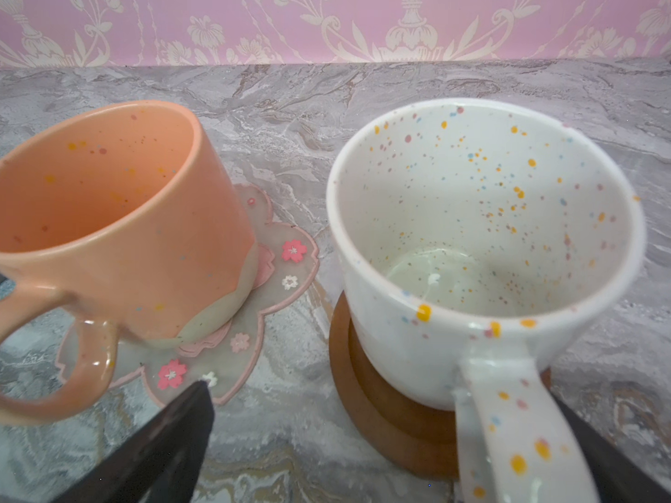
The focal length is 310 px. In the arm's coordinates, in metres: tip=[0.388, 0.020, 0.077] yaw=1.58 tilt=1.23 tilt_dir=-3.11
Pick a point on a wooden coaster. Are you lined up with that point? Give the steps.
Wooden coaster: pixel (410, 430)
Where the gripper would land if lowered vertically: (368, 438)
Error right in the image ≈ 0.018 m
Error up in the image ≈ 0.003 m
Image right, in the arm's axes = (cos(yaw), sin(yaw)) = (cos(1.58), sin(1.58)) = (-0.009, 1.000)
Image up, in the arm's axes = (-sin(yaw), cos(yaw)) = (-1.000, -0.009)
Move = error right × image right + error up × image up = 0.018 × (-0.009, 1.000) + 0.003 × (-1.000, -0.009) = (-0.003, 0.018) m
New position = tip + move = (0.388, 0.020) + (-0.003, 0.018) = (0.385, 0.038) m
Length of the move = √((-0.003)² + 0.018²) = 0.018 m
Lined up (within 0.02 m)? 0.018 < 0.02, so yes
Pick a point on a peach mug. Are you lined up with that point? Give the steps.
Peach mug: pixel (106, 214)
Where the gripper would land if lowered vertically: (368, 438)
Error right in the image ≈ -0.142 m
Error up in the image ≈ 0.095 m
Image right, in the arm's axes = (cos(yaw), sin(yaw)) = (cos(1.58), sin(1.58)) = (-0.009, 1.000)
Image up, in the arm's axes = (-sin(yaw), cos(yaw)) = (-1.000, -0.009)
Move = error right × image right + error up × image up = -0.142 × (-0.009, 1.000) + 0.095 × (-1.000, -0.009) = (-0.094, -0.143) m
New position = tip + move = (0.388, 0.020) + (-0.094, -0.143) = (0.294, -0.123) m
Length of the move = √((-0.094)² + (-0.143)²) = 0.171 m
Lined up (within 0.02 m)? 0.171 ≥ 0.02, so no
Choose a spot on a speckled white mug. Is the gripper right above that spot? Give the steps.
Speckled white mug: pixel (486, 218)
Where the gripper would land if lowered vertically: (368, 438)
Error right in the image ≈ 0.058 m
Error up in the image ≈ 0.068 m
Image right, in the arm's axes = (cos(yaw), sin(yaw)) = (cos(1.58), sin(1.58)) = (-0.009, 1.000)
Image up, in the arm's axes = (-sin(yaw), cos(yaw)) = (-1.000, -0.009)
Move = error right × image right + error up × image up = 0.058 × (-0.009, 1.000) + 0.068 × (-1.000, -0.009) = (-0.069, 0.057) m
New position = tip + move = (0.388, 0.020) + (-0.069, 0.057) = (0.319, 0.077) m
Length of the move = √((-0.069)² + 0.057²) = 0.089 m
Lined up (within 0.02 m)? 0.089 ≥ 0.02, so no
